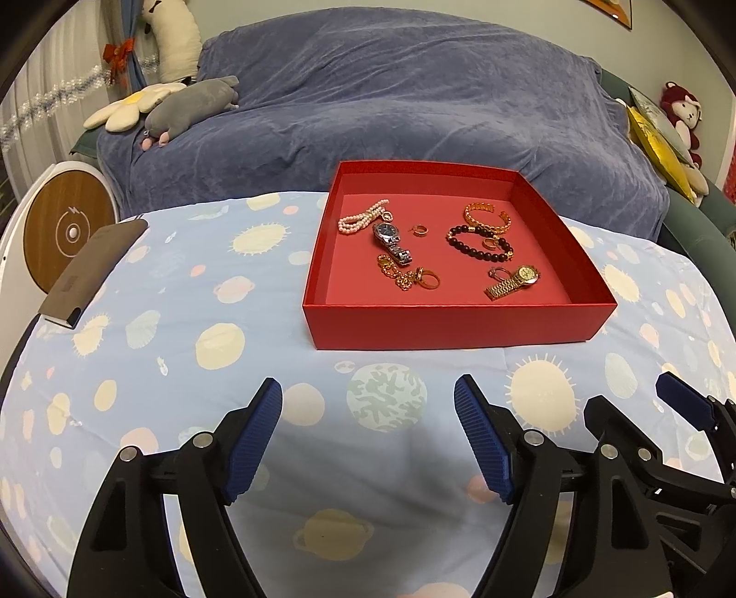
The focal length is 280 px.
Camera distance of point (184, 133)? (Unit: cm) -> The range from the camera to point (184, 133) is 71.3 cm.
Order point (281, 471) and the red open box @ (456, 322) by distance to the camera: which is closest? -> Of the two, point (281, 471) and the red open box @ (456, 322), the one nearest the camera is point (281, 471).
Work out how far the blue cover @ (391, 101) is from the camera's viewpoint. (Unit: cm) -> Looking through the camera, the blue cover @ (391, 101) is about 77.4 cm away.
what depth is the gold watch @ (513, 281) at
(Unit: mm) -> The estimated depth of the gold watch @ (513, 281) from the camera is 243 mm.
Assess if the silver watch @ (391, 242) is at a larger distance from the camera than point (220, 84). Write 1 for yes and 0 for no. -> 0
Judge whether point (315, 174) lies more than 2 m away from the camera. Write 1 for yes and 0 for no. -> 0
